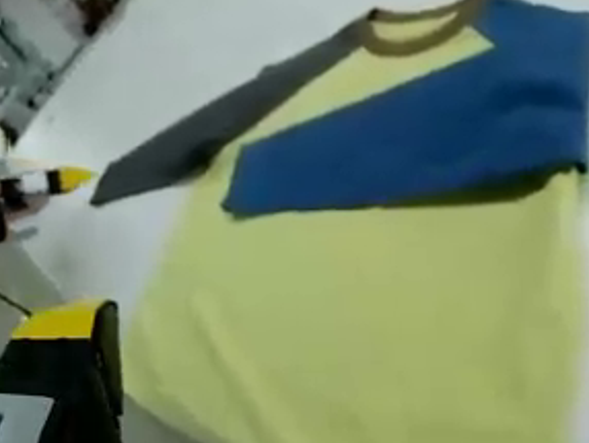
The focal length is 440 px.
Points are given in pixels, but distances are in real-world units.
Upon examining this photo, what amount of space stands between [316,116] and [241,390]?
0.241 meters

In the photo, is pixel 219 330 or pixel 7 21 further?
pixel 7 21

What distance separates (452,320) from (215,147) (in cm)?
31.8

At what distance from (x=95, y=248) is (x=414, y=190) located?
43.1 centimetres

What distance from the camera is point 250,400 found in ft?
0.902

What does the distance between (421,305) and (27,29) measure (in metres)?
6.217

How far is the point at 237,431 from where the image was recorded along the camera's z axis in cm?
26.9

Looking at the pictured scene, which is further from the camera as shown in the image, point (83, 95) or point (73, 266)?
point (83, 95)

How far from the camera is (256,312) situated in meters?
0.312

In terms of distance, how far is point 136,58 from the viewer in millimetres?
947

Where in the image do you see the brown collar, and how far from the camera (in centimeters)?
[423,25], 35.6 centimeters

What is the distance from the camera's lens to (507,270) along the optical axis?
21.4cm

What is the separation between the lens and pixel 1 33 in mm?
4423

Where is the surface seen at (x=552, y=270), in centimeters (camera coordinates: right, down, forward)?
(12.5, 3.1, 19.1)

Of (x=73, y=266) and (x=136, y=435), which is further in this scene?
(x=73, y=266)

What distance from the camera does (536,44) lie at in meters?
0.264

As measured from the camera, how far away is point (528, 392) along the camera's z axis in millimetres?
177

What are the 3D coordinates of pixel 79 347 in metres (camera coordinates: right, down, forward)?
(-0.048, 0.030, 0.087)
